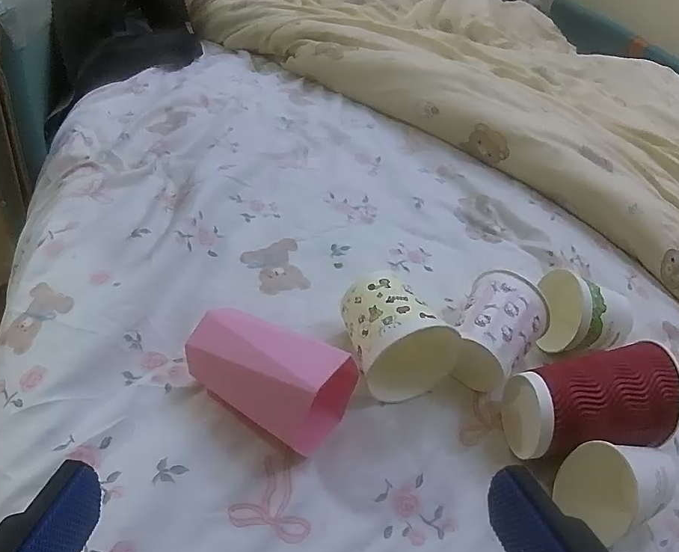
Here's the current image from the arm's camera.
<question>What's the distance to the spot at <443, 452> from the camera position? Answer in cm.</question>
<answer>28.5</answer>
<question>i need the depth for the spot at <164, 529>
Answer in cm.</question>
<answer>20.5</answer>
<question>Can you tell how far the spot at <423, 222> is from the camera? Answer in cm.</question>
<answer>47.5</answer>
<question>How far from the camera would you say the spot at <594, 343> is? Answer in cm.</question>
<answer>34.0</answer>
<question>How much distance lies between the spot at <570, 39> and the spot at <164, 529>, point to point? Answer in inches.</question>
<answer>62.5</answer>
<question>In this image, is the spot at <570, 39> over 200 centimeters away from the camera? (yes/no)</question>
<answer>no</answer>
